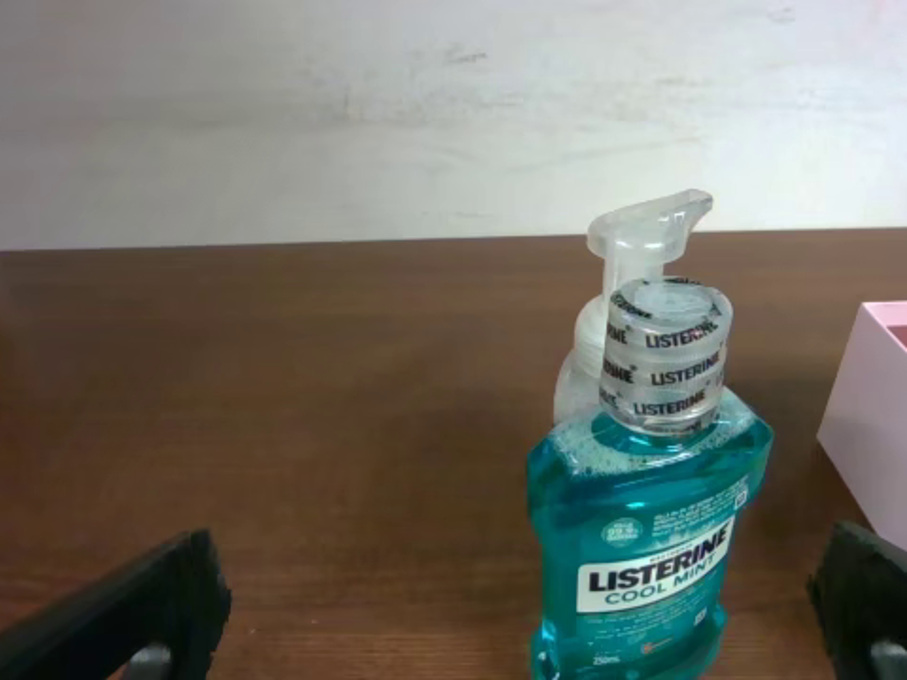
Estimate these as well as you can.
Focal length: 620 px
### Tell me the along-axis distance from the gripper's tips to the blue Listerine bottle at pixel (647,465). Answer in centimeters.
Approximately 6.3 cm.

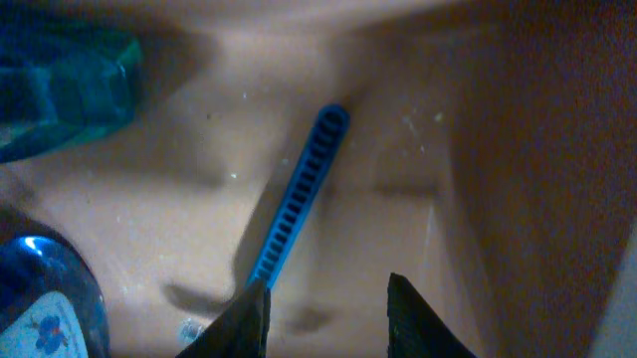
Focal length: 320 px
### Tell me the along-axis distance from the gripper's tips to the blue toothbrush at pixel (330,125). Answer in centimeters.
Approximately 4.6 cm.

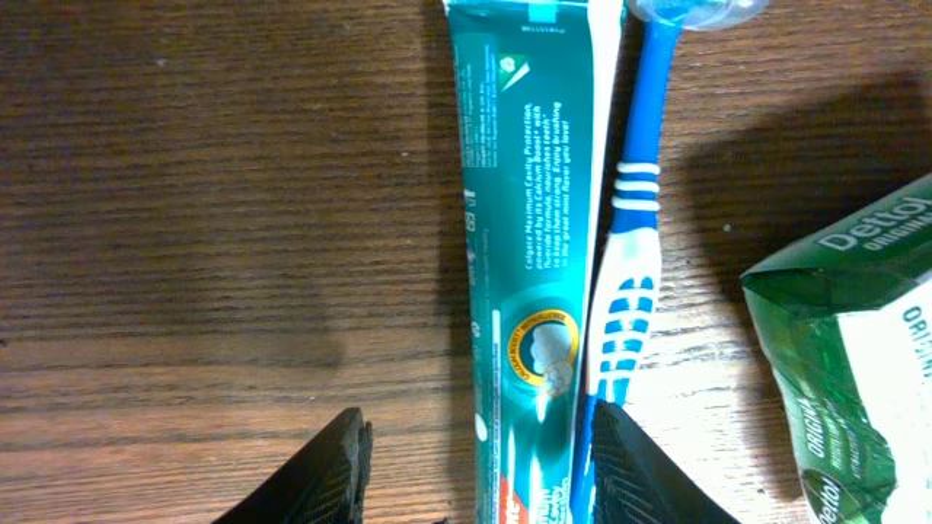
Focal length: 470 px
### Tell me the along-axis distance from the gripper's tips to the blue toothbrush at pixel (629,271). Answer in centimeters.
Approximately 1.4 cm.

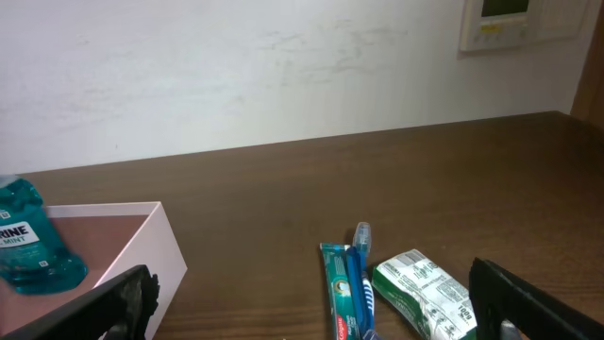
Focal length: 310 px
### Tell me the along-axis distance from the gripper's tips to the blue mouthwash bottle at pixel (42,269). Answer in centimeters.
Approximately 16.6 cm.

